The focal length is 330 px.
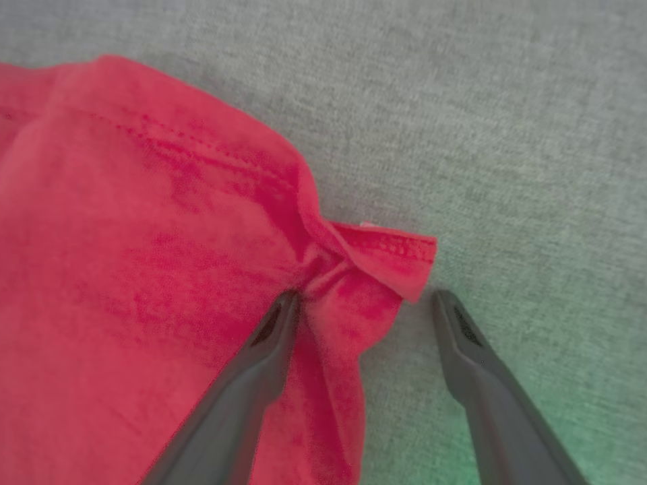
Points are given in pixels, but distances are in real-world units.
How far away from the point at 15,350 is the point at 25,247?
3.2 cm

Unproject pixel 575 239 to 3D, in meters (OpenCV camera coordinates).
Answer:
(0.065, -0.001, 0.079)

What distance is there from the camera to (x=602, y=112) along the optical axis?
7.8cm

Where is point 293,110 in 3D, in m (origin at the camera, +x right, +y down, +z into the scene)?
(-0.008, -0.037, 0.095)

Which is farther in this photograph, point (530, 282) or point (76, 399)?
point (76, 399)

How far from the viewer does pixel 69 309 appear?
0.341 ft

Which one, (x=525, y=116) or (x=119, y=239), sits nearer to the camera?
(x=525, y=116)

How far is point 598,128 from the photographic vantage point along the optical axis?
7.9cm

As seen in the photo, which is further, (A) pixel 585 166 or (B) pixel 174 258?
(B) pixel 174 258

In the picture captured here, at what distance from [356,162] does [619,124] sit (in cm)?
6.9

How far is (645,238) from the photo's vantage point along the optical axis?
0.249 feet

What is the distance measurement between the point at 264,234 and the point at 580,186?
0.278 feet

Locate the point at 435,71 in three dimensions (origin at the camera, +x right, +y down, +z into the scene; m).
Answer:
(0.030, -0.046, 0.087)

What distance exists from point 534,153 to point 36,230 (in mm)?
146

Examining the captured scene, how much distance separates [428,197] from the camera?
87 mm

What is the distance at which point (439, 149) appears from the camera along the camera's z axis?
8.7cm

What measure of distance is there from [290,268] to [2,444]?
0.351 feet

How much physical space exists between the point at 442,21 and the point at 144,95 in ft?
0.287

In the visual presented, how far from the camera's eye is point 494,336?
0.273 feet

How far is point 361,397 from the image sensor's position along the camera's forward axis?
0.294ft

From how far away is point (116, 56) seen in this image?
10.3cm
